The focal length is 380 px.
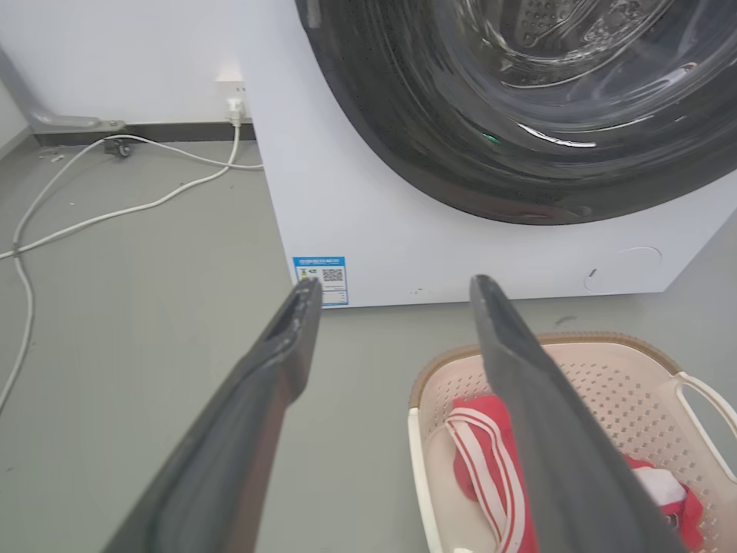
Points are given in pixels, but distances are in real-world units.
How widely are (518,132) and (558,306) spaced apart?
14.84 inches

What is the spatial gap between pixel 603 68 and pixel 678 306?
0.487 m

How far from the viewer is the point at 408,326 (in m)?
0.605

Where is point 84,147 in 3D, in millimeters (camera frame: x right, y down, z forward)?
(-750, -342, 1028)

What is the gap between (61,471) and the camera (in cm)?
49.6

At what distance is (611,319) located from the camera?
60.0 cm

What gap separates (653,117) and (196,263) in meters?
0.732

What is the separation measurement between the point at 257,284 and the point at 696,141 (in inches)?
25.52

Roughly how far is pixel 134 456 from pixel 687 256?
83.5 cm

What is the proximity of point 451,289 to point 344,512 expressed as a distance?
0.326 meters

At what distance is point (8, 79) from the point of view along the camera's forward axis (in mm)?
882

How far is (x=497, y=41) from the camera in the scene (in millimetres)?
330

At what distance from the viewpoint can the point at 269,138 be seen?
37.7 centimetres

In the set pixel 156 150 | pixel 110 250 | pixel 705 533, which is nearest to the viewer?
pixel 705 533

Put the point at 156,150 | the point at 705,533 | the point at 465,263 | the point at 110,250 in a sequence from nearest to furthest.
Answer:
the point at 705,533 → the point at 465,263 → the point at 110,250 → the point at 156,150

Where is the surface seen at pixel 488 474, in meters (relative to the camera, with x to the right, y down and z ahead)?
(0.133, 0.220, 0.410)

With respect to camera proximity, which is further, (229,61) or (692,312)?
(229,61)

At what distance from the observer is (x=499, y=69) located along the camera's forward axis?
34.3 centimetres

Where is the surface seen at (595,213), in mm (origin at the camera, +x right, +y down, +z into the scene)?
(251, -70, 392)

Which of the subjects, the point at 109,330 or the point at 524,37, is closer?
the point at 524,37

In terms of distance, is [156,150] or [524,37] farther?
[156,150]

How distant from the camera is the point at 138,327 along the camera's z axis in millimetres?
641

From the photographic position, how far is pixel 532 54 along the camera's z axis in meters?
0.342
